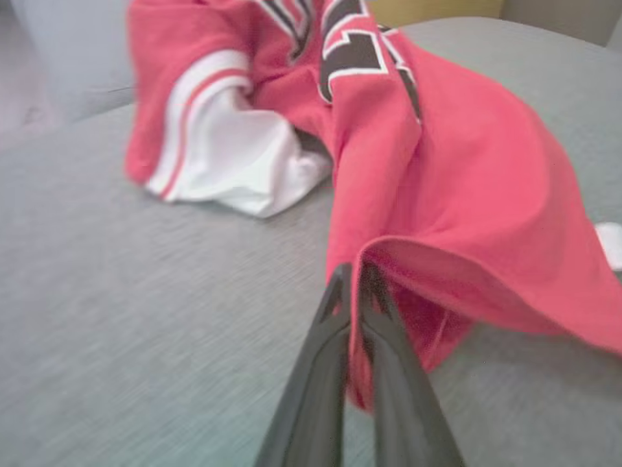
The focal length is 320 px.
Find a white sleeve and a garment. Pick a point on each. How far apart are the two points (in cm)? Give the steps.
White sleeve: pixel (234, 163), depth: about 17.7 cm
Garment: pixel (459, 211), depth: about 14.6 cm
Difference in the image plane: about 11.9 cm
Depth difference = 17.7 - 14.6 = 3.1 cm
Straight-line distance = sqrt(difference in the image plane^2 + depth difference^2) = sqrt(11.9^2 + 3.1^2) = 12.3 cm
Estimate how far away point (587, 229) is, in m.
0.170
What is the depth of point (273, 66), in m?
0.189
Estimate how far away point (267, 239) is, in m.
0.164
